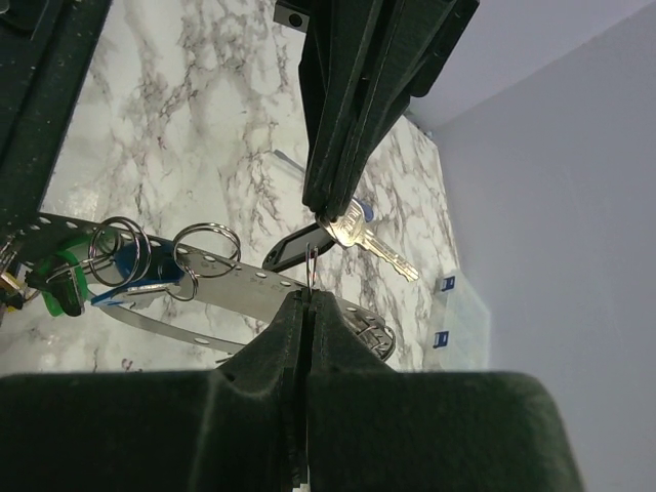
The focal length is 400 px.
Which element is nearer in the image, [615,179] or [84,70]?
[84,70]

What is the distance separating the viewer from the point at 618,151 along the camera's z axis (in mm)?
693

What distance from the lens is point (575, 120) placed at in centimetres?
76.1

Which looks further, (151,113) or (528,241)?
(528,241)

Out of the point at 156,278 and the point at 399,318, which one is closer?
the point at 156,278

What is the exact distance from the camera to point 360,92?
0.133m

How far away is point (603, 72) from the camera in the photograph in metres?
0.749

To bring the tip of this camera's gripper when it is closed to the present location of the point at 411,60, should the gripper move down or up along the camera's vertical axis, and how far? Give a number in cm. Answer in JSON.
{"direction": "up", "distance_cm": 8.0}

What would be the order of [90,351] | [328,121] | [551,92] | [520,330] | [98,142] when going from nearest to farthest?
1. [328,121]
2. [90,351]
3. [98,142]
4. [520,330]
5. [551,92]

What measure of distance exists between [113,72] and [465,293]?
1.994 feet

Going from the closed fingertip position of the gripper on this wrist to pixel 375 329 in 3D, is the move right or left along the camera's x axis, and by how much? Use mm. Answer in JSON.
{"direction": "right", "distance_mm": 24}

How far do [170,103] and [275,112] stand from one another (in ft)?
0.522

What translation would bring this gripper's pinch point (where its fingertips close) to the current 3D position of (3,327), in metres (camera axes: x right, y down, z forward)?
(-0.211, 0.032, 0.113)

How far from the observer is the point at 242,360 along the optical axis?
0.083 m

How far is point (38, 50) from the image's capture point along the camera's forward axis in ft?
1.117

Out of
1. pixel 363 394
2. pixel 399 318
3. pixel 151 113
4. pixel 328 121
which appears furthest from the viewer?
pixel 399 318

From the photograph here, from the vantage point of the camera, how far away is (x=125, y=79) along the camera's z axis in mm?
390

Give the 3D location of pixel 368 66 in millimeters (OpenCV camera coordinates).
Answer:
(12, -60, 131)

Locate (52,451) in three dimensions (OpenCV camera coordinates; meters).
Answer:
(-0.021, 0.015, 0.029)

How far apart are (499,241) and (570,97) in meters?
0.312

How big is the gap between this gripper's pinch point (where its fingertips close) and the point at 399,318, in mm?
478

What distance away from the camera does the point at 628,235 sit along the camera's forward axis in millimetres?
645

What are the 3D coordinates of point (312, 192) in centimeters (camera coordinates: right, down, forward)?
(-0.7, -2.0, 14.1)

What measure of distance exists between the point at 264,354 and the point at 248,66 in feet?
1.741

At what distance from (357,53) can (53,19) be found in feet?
1.244

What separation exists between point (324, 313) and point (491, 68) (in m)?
0.895

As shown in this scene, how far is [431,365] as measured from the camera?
607 mm
